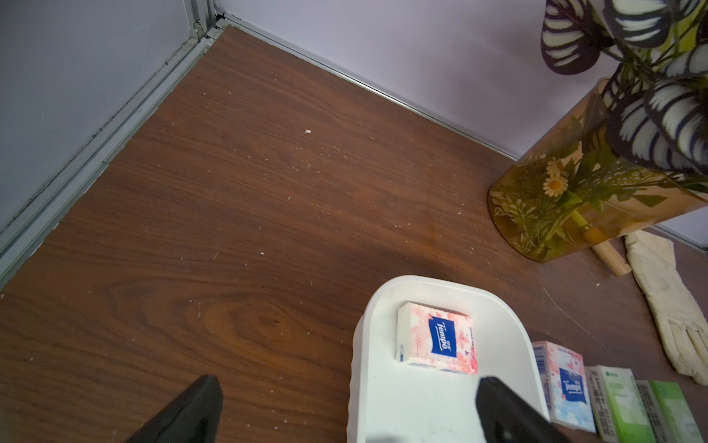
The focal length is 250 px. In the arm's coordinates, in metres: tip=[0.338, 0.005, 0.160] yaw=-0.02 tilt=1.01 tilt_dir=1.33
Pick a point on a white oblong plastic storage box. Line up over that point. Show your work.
White oblong plastic storage box: at (409, 403)
Where the gripper would land: (298, 386)
Error right in the image ≈ 0.103 m
Error up in the image ≈ -0.013 m
Image right, in the arm's axes = (cos(yaw), sin(yaw)) = (cos(-0.02), sin(-0.02)) = (1.000, -0.020)
Image up, in the arm's axes = (-sin(yaw), cos(yaw)) = (0.020, 1.000)
Move = error right × image right + error up × image up = 0.103 × (1.000, -0.020) + (-0.013) × (0.020, 1.000) = (0.103, -0.015) m
New position = tip + move = (0.338, 0.005) + (0.103, -0.015) = (0.441, -0.010) m
Distance to move = √(0.103² + (-0.015)²) = 0.104 m
Lined up already (within 0.02 m)? 0.104 ≥ 0.02, so no
